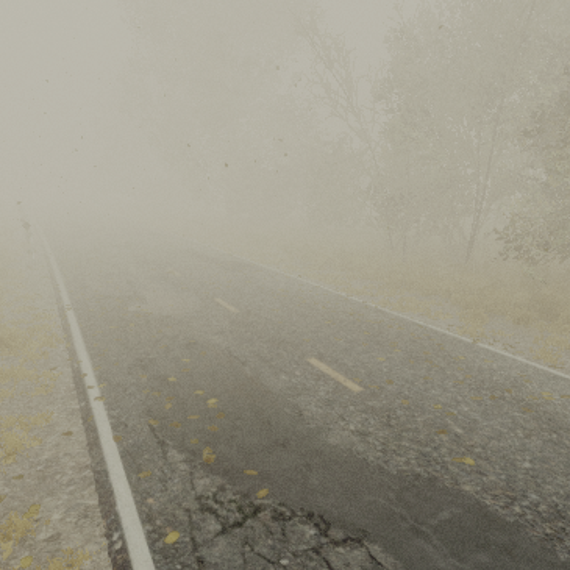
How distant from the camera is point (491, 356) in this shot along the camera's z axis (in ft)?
30.6

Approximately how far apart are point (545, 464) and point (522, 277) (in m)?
11.1

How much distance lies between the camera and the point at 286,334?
1005 cm

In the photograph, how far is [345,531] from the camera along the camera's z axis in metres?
4.40

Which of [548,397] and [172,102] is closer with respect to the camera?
[548,397]

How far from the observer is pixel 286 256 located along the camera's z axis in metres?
21.3

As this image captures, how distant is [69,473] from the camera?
5.45m

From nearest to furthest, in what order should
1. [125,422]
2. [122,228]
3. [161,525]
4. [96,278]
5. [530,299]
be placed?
[161,525]
[125,422]
[530,299]
[96,278]
[122,228]

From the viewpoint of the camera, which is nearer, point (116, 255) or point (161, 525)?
point (161, 525)

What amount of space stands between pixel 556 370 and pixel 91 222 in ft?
111

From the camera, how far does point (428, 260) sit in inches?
770

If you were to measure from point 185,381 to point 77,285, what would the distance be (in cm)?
900

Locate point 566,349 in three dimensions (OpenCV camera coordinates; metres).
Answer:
(5.50, 1.34, 10.40)

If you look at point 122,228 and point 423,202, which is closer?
point 423,202

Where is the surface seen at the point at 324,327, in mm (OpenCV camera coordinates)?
(774, 950, 10692)

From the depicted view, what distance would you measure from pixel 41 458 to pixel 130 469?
134 centimetres

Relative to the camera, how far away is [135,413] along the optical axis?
6694 millimetres

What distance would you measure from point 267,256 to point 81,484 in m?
17.1

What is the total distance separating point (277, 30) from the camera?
110 feet

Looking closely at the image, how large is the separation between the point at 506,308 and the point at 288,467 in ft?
30.4

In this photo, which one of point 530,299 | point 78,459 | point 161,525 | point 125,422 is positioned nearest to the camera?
point 161,525

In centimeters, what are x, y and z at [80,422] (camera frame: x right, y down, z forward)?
(-291, 196, 666)

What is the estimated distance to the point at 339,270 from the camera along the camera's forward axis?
18.9 m
